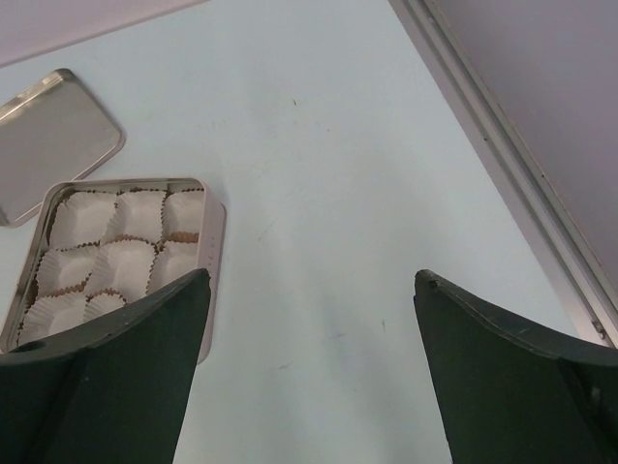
please estimate depth for the point at (x=271, y=286)
Measure in millimetres.
Answer: 390
Work out which of the point at (x=40, y=51) and the point at (x=537, y=439) is closer to the camera.
Answer: point at (x=537, y=439)
What's the length of the vector from the point at (x=594, y=21) to the point at (x=436, y=96)? Measure in millimetres.
Answer: 161
